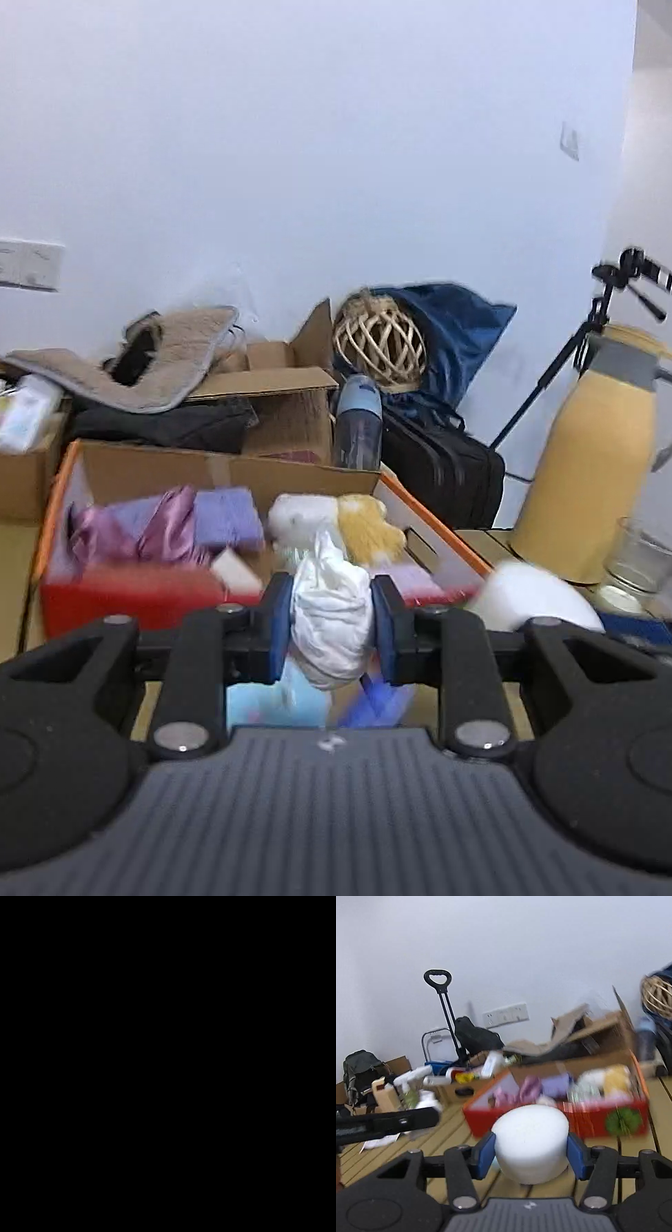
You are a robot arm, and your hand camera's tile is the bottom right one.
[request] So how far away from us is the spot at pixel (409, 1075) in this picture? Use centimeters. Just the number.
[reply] 68.4
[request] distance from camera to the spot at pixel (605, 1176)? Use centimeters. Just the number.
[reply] 6.6
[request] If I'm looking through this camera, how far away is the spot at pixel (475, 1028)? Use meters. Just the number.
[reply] 1.038
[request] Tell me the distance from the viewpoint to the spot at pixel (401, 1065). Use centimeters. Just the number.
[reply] 156.2
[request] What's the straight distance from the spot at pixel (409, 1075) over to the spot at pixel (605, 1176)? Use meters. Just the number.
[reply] 0.709
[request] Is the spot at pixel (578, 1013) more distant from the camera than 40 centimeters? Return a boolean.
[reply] True
